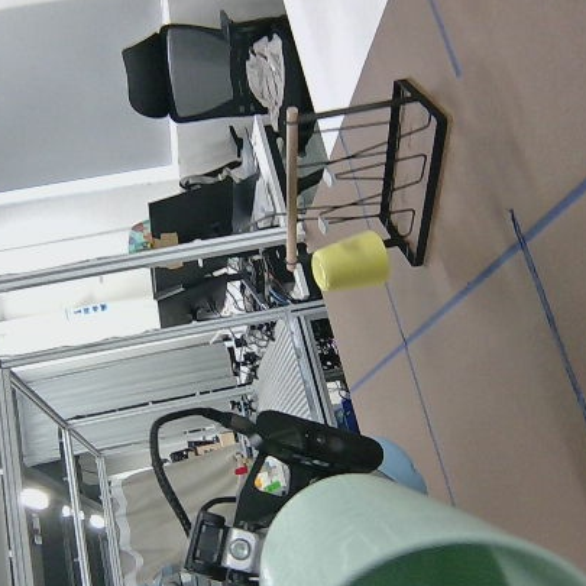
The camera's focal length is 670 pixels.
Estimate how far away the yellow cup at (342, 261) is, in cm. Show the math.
Actual span ≈ 9.7 cm
Edge pixels: (313, 266), (386, 256)
Span in the image = √((386 − 313)² + (266 − 256)²) = 74 px
Distance = focal length × actual span / span in the image = 670 × 9.7 / 74 = 87.8 cm
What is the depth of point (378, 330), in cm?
120.0
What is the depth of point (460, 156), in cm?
78.9
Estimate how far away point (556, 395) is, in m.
0.691
